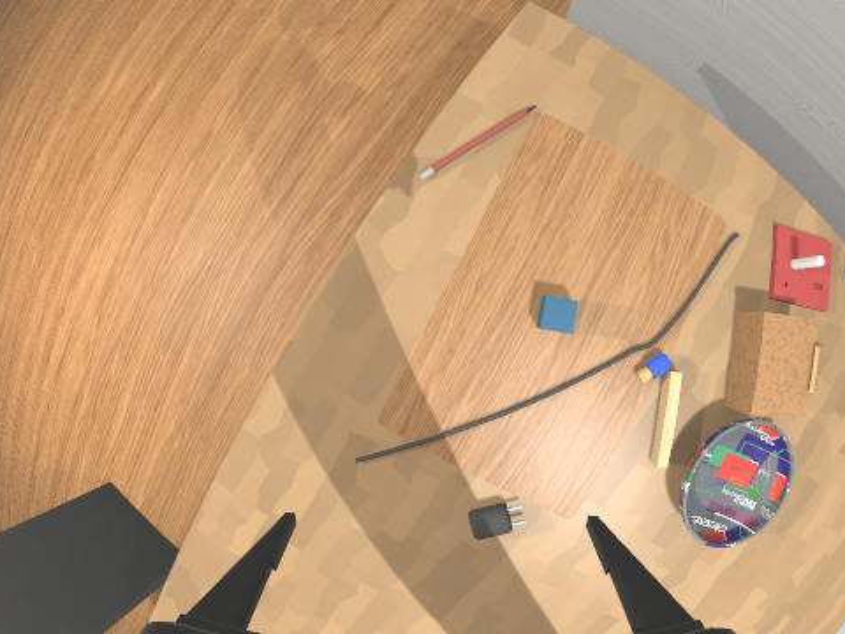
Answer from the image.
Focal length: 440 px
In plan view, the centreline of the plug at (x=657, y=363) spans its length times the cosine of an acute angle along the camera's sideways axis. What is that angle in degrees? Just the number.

33

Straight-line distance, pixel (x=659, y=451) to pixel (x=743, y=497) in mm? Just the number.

151

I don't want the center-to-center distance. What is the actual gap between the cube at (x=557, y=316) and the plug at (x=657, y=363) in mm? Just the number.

86

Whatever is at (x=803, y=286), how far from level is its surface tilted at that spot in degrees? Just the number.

1

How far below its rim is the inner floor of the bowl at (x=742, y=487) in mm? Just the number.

36

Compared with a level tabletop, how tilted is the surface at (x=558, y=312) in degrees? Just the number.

0

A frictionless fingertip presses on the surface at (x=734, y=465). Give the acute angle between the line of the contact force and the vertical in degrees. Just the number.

0

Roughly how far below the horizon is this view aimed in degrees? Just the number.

82

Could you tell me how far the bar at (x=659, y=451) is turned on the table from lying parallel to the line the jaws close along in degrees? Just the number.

87

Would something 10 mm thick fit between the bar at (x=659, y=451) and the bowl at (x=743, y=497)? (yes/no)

yes

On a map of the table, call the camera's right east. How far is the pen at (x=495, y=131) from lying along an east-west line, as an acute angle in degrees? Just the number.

34

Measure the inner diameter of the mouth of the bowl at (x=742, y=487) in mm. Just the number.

143

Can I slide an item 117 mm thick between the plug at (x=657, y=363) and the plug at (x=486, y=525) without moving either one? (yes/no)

yes

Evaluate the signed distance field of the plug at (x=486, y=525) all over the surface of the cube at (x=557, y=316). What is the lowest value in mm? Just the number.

186

